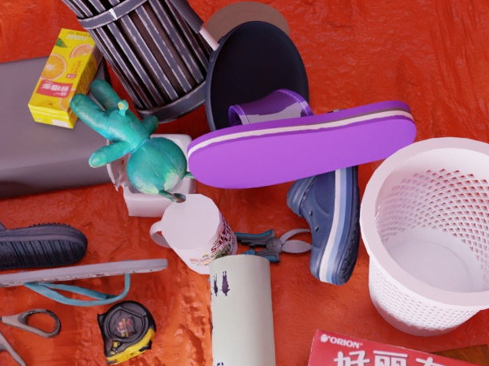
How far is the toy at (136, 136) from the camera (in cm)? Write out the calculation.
Opposite edges: (76, 94), (192, 177)
Actual size across the view ≈ 17.6 cm
Size in pixels = √((192 - 76)² + (177 - 94)²) = 143 px
Focal length ≈ 750 px
Distance = focal length × actual size / size in pixels = 750 × 17.6 / 143 = 92.3 cm
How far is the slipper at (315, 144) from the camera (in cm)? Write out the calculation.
Opposite edges: (187, 165), (415, 127)
Actual size across the view ≈ 27.9 cm
Size in pixels = √((415 - 187)² + (165 - 127)²) = 231 px
Distance = focal length × actual size / size in pixels = 750 × 27.9 / 231 = 90.6 cm
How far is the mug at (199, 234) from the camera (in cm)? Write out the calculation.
Opposite edges: (170, 203), (232, 254)
Actual size across the view ≈ 10.2 cm
Size in pixels = √((232 - 170)² + (254 - 203)²) = 80 px
Distance = focal length × actual size / size in pixels = 750 × 10.2 / 80 = 95.6 cm
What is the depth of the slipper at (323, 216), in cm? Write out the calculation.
Opposite edges: (332, 171), (332, 284)
Actual size across the view ≈ 14.7 cm
Size in pixels = 284 - 171 = 113 px
Distance = focal length × actual size / size in pixels = 750 × 14.7 / 113 = 97.6 cm
